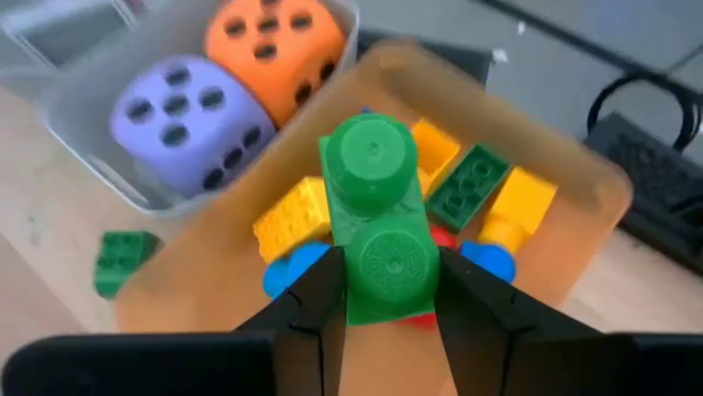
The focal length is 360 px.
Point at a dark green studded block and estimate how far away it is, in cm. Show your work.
Pixel: (468, 188)
Opposite edges: (439, 222), (495, 156)
Size in the image = sqrt((495 - 439)**2 + (222 - 156)**2) = 87 px
Physical size ~ 6.4 cm
Distance from the camera = focal length * physical size / size in the image = 360 * 6.4 / 87 = 26.5 cm
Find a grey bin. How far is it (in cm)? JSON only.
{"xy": [84, 116], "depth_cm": 24.8}
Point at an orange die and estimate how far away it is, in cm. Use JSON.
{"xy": [275, 40], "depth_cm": 23.3}
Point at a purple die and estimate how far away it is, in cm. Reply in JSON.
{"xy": [180, 110], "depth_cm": 21.9}
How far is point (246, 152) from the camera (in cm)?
23.6
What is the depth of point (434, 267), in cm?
9.3
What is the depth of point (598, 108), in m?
1.16
